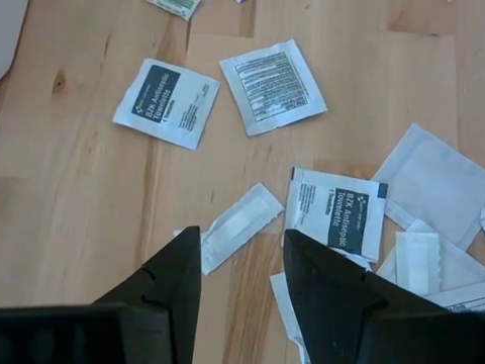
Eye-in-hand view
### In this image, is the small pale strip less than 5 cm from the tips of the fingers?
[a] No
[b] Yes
a

